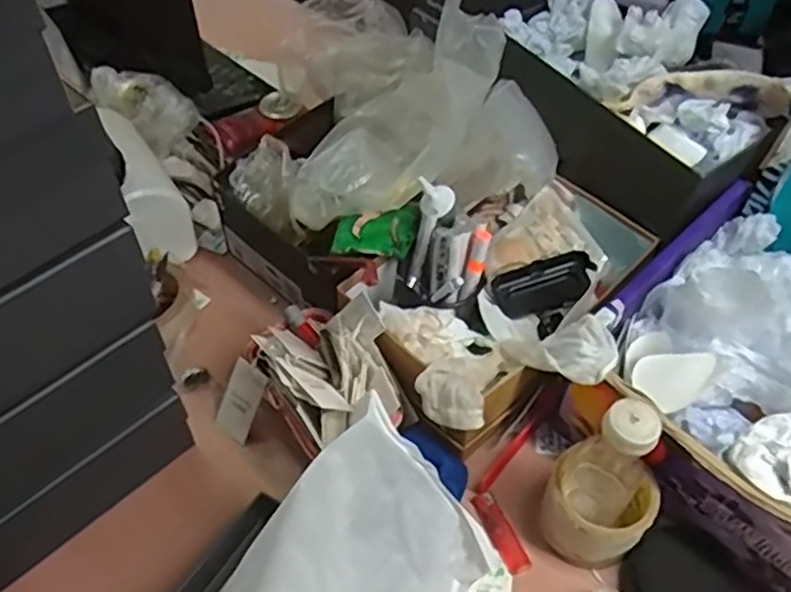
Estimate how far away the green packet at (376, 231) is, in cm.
71.2
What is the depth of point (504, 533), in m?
0.641
